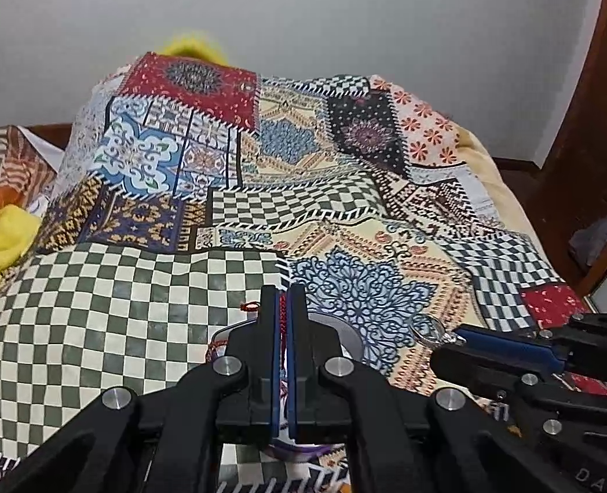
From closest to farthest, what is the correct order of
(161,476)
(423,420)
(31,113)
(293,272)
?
(161,476) → (423,420) → (293,272) → (31,113)

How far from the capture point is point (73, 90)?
43.67 inches

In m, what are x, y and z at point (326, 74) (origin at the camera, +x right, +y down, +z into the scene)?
(0.102, -0.697, 1.330)

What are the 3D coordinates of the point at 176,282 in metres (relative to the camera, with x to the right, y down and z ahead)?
(-0.096, 0.029, 0.260)

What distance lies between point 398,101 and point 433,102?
1.006m

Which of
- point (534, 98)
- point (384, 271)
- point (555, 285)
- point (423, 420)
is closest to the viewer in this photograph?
point (423, 420)

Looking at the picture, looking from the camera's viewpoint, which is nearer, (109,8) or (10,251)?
(10,251)

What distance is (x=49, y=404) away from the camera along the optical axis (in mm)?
173

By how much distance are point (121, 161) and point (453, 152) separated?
0.601 metres

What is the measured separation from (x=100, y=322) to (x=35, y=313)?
5.6 cm

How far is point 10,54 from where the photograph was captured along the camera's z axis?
898 millimetres

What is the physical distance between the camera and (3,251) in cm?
33.6

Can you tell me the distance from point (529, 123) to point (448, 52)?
2.629 feet

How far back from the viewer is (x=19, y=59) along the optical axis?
0.932 m

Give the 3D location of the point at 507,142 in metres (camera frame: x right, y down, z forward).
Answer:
(1.217, -0.577, 1.789)

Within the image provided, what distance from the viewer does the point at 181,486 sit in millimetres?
48

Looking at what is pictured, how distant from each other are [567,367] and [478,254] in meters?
0.271

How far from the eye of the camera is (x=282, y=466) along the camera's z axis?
194 millimetres

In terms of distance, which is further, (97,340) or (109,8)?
(109,8)

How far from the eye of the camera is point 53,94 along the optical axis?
1.091 meters

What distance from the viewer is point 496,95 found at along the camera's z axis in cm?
154.1

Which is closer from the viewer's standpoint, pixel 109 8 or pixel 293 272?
pixel 293 272

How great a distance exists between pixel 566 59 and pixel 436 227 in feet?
6.449
